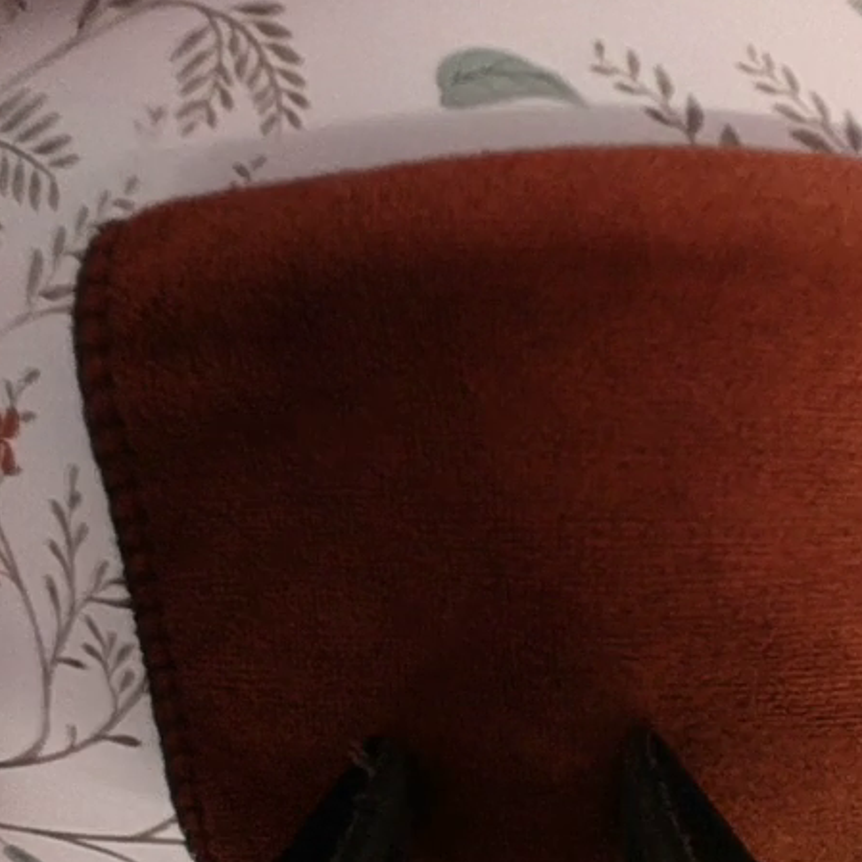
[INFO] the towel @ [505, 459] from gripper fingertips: 5 centimeters
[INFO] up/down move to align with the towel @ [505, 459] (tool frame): up: 5 centimeters
